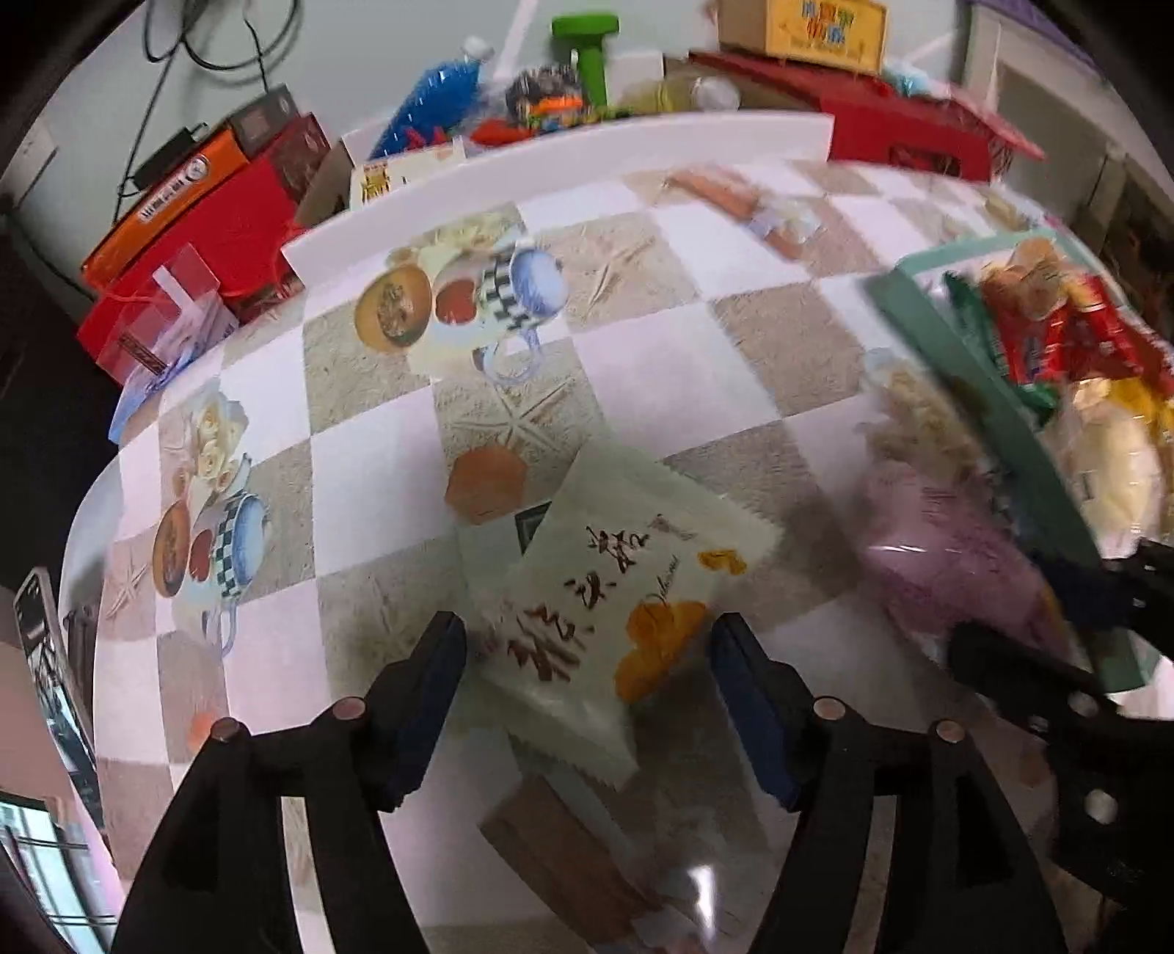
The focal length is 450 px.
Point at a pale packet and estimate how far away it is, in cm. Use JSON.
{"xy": [623, 601], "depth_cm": 11.5}
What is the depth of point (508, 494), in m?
0.15
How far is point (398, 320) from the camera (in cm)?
18.3
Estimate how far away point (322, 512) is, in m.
0.16
